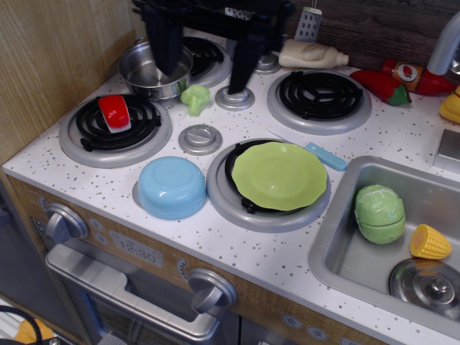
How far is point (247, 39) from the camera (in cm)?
26.7
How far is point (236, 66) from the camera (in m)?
0.28
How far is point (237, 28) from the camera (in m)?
0.27
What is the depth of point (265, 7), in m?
0.26
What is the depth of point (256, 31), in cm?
26.7
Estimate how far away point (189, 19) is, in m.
0.28
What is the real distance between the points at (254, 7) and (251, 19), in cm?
2.4
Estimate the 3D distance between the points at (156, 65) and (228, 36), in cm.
5.7
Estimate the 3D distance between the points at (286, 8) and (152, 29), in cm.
8.7
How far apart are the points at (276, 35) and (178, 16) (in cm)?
6.4
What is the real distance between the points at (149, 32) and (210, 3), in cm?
5.0
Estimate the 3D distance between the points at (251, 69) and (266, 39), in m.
0.02
